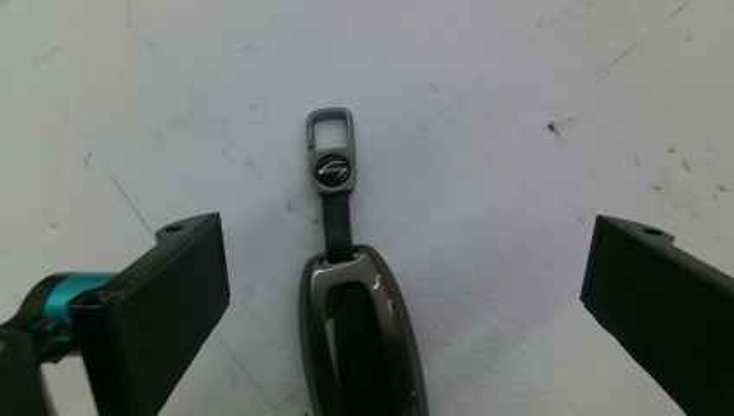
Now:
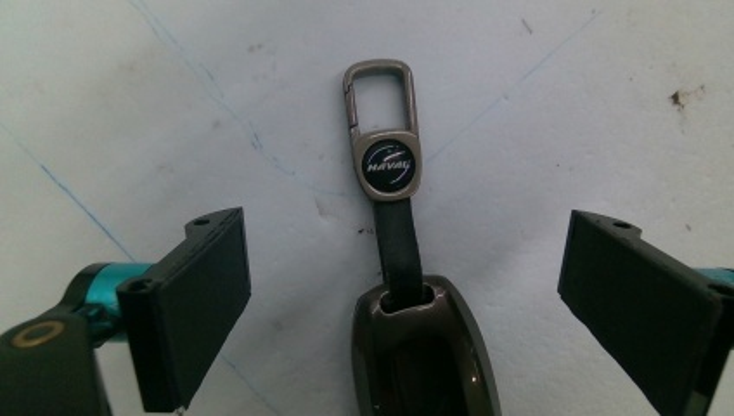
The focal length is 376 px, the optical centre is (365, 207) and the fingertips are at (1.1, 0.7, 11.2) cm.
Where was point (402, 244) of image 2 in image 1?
[339, 222]
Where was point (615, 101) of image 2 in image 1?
[504, 130]
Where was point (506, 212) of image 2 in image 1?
[426, 208]
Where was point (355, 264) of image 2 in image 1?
[310, 245]
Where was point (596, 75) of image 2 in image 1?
[488, 114]
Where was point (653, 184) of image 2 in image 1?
[544, 187]
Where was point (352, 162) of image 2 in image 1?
[309, 171]
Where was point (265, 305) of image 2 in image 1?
[242, 276]
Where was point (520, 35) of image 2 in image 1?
[430, 92]
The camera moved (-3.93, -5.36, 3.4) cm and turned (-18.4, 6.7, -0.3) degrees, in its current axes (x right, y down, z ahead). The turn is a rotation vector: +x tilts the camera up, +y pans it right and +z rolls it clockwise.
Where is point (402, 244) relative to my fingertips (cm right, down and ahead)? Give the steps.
In image 1: (339, 222)
Lens distortion: small
Without the rotation = (339, 222) rotated by (18.4, -6.7, 0.3) degrees = (292, 97)
Disparity in y = 97 - 244 = -147 px
Pixels from centre = 97 - 207 = -110 px
Depth = (focal length × move down - pixels from centre × move ahead) / disparity = (376 × (-5.36) - (-110) × 3.4) / (-147) = (-2015.36 - (-374)) / (-147) = -1641.36 / (-147) = 11.2 cm
Right of the camera = (x - centre x) × depth / focal length = (402 - 365) × 11.2 / 376 = 1.1 cm
Down from the camera = (y - centre y) × depth / focal length = (244 - 207) × 11.2 / 376 = 1.1 cm
Offset = (right, down, depth) - fingertips = (1.1, 1.1, 11.2) - (1.1, 0.7, 11.2) = (0.0, 0.4, 0.0) cm
Would the fingertips close on that exact spot? yes
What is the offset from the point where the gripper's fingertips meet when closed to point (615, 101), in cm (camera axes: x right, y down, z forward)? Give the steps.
In image 1: (504, 130)
Lens distortion: small
Without the rotation = (504, 130) rotated by (18.4, -6.7, 0.3) degrees = (470, -3)
Disparity in x = 470 - 615 = -145 px
Pixels from centre = 470 - 365 = 105 px
Depth = (focal length × move right - pixels from centre × move ahead) / disparity = (376 × (-3.93) - 105 × 3.4) / (-145) = (-1477.68 - 357) / (-145) = -1834.68 / (-145) = 12.7 cm
Right of the camera = (x - centre x) × depth / focal length = (615 - 365) × 12.7 / 376 = 8.4 cm
Down from the camera = (y - centre y) × depth / focal length = (101 - 207) × 12.7 / 376 = -3.6 cm
Offset = (right, down, depth) - fingertips = (8.4, -3.6, 12.7) - (1.1, 0.7, 11.2) = (7.3, -4.3, 1.5) cm
Would the fingertips close on that exact spot? no
